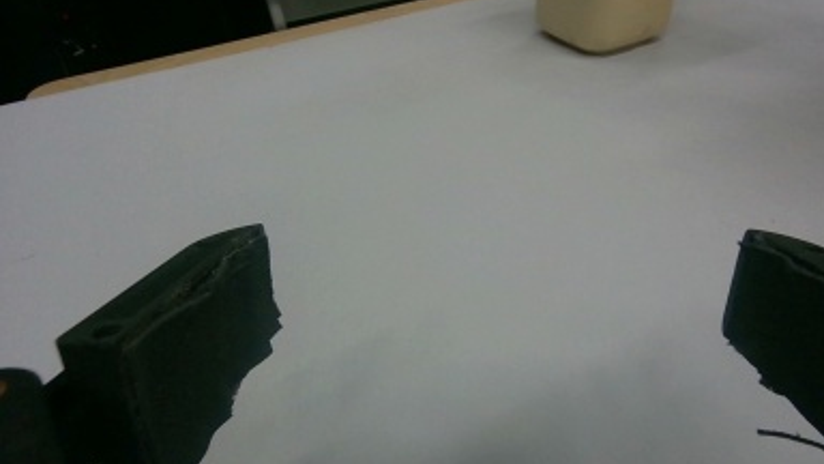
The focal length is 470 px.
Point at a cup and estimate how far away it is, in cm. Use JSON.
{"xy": [606, 5], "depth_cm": 31.7}
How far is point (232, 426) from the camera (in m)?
0.15
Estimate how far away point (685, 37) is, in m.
0.36
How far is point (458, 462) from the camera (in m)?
0.14
